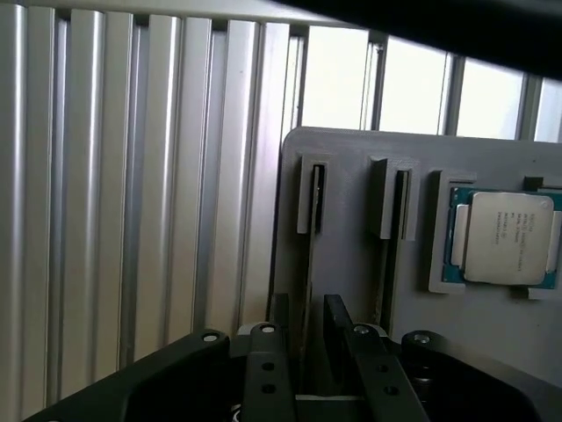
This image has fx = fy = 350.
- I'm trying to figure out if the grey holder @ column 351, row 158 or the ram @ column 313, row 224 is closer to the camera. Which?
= ram
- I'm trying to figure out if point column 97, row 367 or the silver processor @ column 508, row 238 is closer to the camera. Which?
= silver processor @ column 508, row 238
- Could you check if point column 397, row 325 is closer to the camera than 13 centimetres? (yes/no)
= No
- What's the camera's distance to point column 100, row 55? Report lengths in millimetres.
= 177
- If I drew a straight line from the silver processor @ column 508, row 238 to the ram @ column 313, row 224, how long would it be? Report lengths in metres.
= 0.092
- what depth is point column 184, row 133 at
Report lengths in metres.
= 0.179
